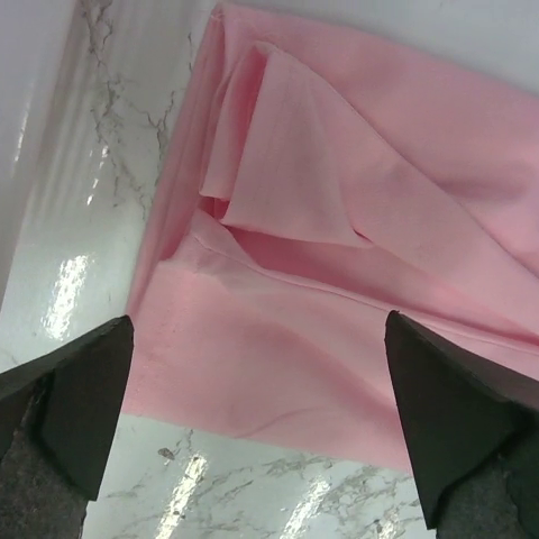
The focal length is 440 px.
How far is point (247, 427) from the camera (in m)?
0.239
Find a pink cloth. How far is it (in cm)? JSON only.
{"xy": [352, 179], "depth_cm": 19.5}
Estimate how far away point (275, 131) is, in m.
0.181
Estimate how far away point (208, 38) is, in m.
0.168
